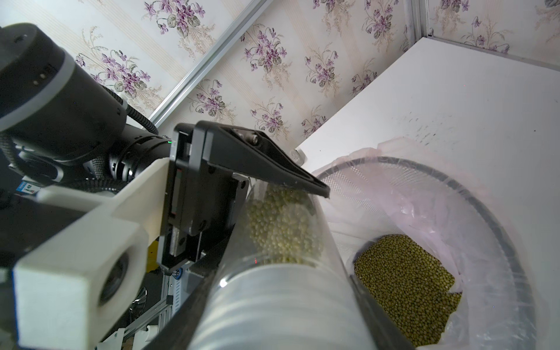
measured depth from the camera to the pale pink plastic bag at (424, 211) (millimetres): 245
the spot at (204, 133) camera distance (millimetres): 120
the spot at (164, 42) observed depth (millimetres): 473
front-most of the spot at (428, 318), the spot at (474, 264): spot at (474, 264)
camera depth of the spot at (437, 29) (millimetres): 607
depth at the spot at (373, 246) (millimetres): 430
